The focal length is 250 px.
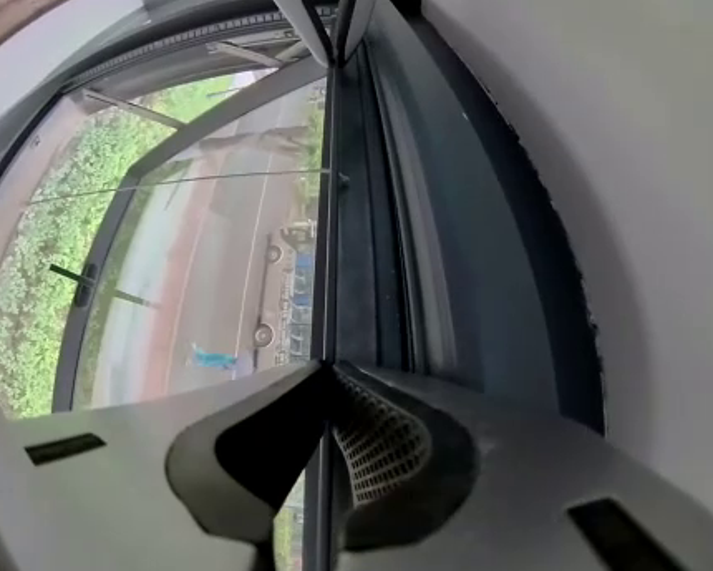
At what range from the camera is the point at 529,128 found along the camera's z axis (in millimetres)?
143

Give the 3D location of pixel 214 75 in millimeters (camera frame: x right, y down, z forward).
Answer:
(-283, -420, 344)

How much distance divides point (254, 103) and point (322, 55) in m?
0.311

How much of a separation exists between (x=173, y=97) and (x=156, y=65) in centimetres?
10.6

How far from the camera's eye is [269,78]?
350 millimetres

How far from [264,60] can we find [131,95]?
0.357 m

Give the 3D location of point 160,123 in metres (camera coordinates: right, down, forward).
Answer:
(-0.487, -0.389, 0.422)

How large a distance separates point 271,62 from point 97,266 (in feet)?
2.136

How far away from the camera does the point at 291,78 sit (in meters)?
0.349

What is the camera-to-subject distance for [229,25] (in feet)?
0.802

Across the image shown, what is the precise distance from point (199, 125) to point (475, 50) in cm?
55.4

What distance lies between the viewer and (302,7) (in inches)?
5.34

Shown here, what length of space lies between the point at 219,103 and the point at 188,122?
11.1cm

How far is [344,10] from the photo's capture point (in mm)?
143

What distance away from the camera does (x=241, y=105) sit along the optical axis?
38.9 centimetres

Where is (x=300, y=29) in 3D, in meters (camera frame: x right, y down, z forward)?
(-0.044, -0.231, 0.151)

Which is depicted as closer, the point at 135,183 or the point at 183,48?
the point at 183,48

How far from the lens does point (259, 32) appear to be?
26.6 cm

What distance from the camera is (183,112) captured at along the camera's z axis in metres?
0.412
